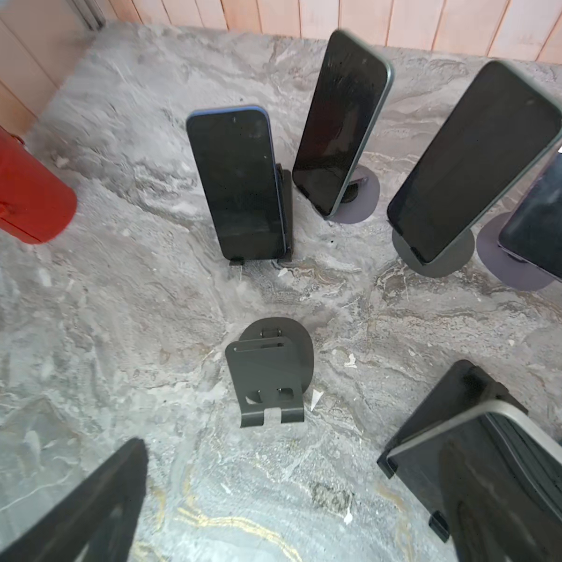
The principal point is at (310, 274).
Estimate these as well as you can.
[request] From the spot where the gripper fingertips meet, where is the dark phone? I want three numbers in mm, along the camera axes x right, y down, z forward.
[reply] [107, 37, 71]
